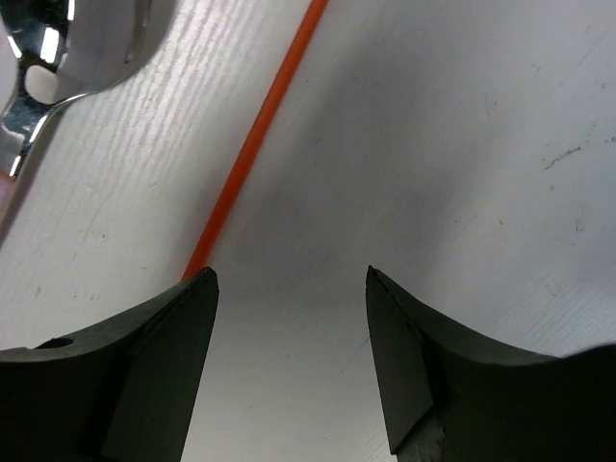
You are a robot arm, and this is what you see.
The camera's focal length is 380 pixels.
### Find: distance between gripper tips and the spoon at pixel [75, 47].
4.0 in.

